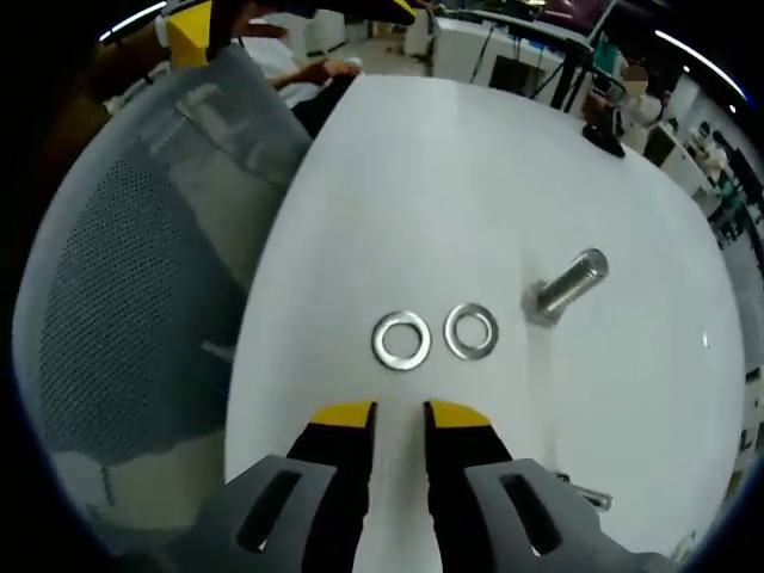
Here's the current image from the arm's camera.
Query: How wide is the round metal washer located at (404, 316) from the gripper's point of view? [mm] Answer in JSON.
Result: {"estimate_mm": 34}
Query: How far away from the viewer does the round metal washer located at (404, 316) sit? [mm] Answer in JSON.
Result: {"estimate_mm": 155}
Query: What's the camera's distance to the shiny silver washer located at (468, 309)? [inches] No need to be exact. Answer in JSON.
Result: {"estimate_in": 6}
